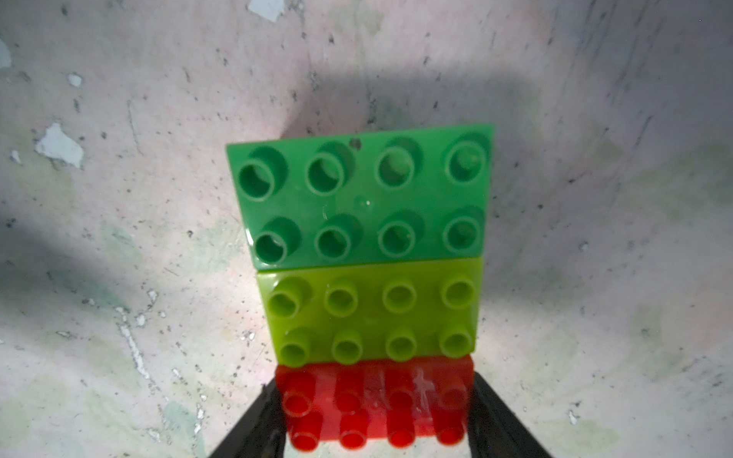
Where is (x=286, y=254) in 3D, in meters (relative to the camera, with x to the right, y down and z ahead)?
(-0.020, 0.006, 0.064)

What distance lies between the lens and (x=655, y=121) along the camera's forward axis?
85mm

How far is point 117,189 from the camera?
0.313 feet

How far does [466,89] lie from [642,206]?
0.078 metres

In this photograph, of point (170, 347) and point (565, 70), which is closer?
point (565, 70)

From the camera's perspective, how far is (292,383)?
0.076 meters

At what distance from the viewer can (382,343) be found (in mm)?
74

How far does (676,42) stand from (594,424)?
0.523 ft

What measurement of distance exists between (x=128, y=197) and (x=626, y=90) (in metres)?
0.174

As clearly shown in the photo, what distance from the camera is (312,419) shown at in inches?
3.13

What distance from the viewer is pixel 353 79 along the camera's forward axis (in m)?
0.083

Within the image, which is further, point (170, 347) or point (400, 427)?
point (170, 347)

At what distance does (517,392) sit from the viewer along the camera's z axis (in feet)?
0.407

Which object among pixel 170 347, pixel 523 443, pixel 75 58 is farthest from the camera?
pixel 170 347

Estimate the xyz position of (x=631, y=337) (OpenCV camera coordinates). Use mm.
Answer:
(118, 45, 113)

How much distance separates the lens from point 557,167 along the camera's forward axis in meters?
0.090

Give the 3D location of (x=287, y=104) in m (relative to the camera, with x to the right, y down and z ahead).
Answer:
(-0.026, -0.038, 0.086)

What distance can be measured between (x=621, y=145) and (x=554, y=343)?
0.261 ft

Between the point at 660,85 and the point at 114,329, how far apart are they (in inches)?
8.86

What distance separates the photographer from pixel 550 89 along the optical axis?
0.083 m

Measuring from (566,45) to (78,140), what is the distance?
16.2 cm

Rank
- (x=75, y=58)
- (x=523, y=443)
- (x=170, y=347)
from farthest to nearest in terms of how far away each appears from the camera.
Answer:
(x=170, y=347), (x=75, y=58), (x=523, y=443)
